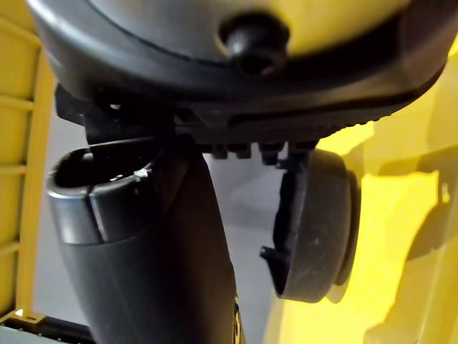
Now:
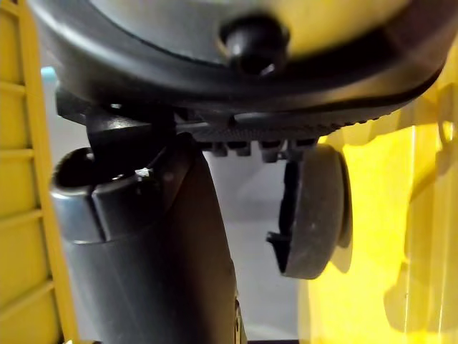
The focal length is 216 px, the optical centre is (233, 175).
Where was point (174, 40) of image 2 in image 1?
moved
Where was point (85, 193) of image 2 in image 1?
on the gripper
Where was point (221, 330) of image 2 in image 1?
on the gripper
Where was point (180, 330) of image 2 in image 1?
on the gripper
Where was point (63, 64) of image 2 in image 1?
on the gripper
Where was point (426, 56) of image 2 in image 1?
on the gripper
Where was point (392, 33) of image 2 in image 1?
on the gripper
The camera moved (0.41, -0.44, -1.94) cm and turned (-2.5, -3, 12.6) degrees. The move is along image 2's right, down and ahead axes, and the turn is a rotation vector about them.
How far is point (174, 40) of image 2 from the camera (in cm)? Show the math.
Match in image 1: it moved, so can't triangulate
Depth ≈ 5.1 cm
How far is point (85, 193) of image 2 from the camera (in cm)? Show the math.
Match in image 1: it moves with the camera, so can't triangulate
Depth ≈ 4.6 cm
